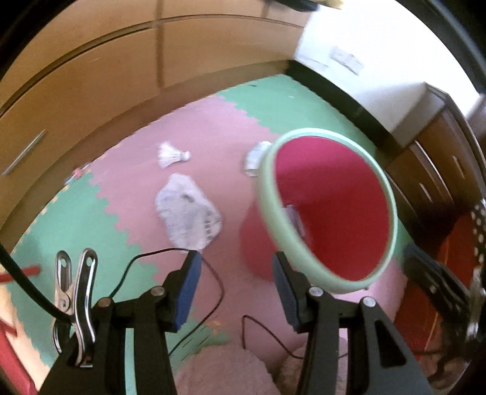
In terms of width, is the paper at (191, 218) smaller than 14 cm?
Yes.
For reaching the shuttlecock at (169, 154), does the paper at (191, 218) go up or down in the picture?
Up.
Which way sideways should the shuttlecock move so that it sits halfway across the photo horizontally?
Right.
